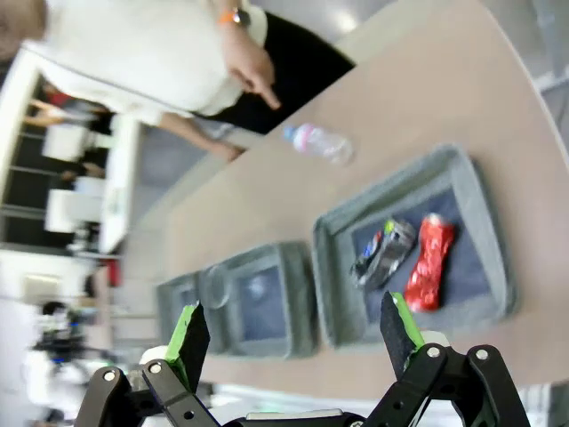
Query: Give me the depth of point <234, 246>. I need it in mm.
Result: 832
Query: Quick one: how much further out is point <17, 318> than point <492, 249> in mm?
Result: 3889
Query: Give the depth of point <327, 105> relative to the camera. I need it in mm.
Result: 637
Query: What's the depth to point <458, 214> in mm?
Result: 414
Query: Along the viewing direction, how far away is point <434, 94> in mm?
Result: 459
Query: Under 3000 mm from the camera, point <39, 164>? Yes or no?
Result: No
Query: Measure how far point <492, 249> and point <458, 214> are from each other. I need it in mm.
Result: 113
Query: Point <434, 94> from point <327, 105>, distance in mm?
Result: 236
